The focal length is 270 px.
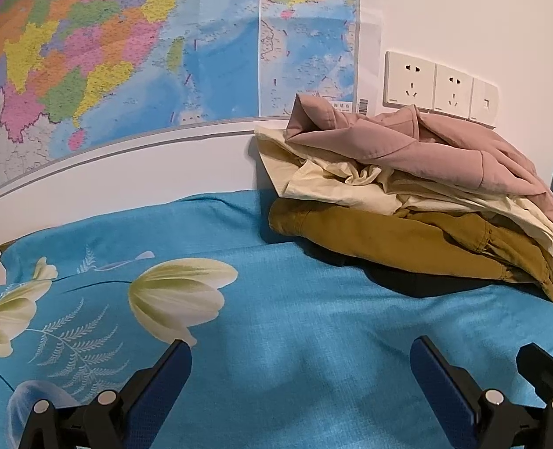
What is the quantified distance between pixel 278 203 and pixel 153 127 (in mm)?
195

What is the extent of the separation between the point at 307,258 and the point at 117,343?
23.8 cm

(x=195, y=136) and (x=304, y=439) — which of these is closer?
(x=304, y=439)

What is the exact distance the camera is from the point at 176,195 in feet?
1.19

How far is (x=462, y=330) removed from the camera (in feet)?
0.72

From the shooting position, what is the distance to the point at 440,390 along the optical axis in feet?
0.22

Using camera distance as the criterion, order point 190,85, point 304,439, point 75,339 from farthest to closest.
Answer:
point 190,85, point 75,339, point 304,439

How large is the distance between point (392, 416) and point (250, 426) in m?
0.11

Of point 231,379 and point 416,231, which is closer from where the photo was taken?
point 231,379

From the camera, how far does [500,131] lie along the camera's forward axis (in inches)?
14.35

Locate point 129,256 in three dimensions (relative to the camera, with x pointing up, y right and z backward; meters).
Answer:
(-0.041, -0.224, -0.365)

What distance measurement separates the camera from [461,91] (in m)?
0.33

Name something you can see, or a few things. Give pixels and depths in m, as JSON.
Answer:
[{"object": "blue floral sheet", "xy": [280, 401], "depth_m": 0.178}]

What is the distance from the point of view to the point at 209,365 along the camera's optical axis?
0.21m

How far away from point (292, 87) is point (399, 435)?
0.39m

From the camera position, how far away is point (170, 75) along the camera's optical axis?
28.8 cm

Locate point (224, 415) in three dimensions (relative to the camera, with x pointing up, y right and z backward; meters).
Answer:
(-0.144, -0.044, -0.167)

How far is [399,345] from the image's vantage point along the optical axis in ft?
0.71
